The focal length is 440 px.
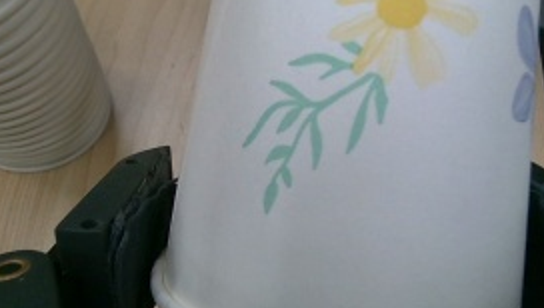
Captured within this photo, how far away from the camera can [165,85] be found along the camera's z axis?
0.237 m

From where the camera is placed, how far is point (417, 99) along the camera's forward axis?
63mm

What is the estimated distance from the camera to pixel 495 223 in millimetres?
67

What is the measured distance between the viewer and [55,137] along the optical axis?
0.192 m

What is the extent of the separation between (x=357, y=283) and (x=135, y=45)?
219 mm

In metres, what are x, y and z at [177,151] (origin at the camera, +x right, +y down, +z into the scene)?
(-0.048, -0.001, 0.222)

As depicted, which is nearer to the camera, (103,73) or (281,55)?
(281,55)

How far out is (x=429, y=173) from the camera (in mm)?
63

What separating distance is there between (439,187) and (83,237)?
0.055m

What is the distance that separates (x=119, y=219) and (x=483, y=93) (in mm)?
62

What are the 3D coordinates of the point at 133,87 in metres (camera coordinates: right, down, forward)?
(-0.074, -0.036, 0.234)

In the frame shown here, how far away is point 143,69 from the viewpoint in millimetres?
240

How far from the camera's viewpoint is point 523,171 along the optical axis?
0.071 m

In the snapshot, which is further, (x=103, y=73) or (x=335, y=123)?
(x=103, y=73)

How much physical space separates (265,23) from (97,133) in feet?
0.564

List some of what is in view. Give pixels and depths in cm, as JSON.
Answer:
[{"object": "cup", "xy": [353, 161], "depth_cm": 6.3}]

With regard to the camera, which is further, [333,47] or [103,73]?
[103,73]

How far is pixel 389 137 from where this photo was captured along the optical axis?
2.48 inches
